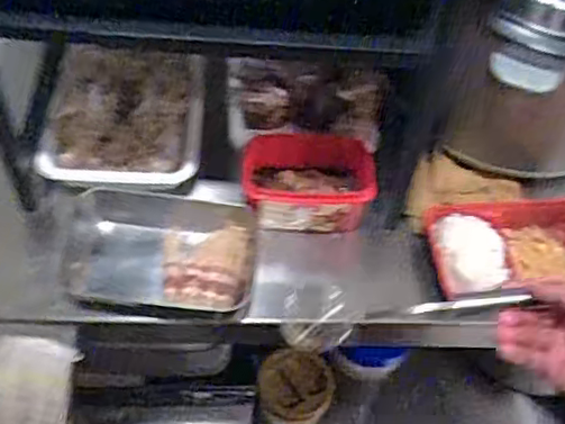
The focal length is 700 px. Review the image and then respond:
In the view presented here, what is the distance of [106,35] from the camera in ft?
2.278

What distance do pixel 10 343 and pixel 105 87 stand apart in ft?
1.174

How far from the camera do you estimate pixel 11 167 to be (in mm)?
901

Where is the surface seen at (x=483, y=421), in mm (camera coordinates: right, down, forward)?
(435, 452, 1506)

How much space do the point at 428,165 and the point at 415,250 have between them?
127 millimetres

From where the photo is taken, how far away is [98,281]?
84.3 centimetres

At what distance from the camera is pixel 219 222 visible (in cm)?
90.5

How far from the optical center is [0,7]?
695 mm

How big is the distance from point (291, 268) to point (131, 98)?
322mm

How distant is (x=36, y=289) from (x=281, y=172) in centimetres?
34.0

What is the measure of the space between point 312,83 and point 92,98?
296mm

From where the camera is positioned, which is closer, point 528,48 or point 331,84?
point 528,48

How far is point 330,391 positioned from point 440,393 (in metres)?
0.298

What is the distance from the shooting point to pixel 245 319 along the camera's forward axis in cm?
84.2

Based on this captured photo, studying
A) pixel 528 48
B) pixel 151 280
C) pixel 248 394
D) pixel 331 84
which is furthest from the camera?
pixel 248 394

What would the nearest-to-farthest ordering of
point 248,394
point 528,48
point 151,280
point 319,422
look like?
point 528,48, point 151,280, point 248,394, point 319,422

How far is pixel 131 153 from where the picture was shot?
38.98 inches

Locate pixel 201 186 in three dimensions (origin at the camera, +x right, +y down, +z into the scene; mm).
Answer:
(-106, -33, 918)

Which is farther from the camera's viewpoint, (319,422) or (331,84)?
(319,422)

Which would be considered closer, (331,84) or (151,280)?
(151,280)

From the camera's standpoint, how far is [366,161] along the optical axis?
943 mm

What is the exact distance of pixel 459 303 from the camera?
0.650 m

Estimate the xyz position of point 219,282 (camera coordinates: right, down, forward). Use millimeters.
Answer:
(-78, 88, 865)
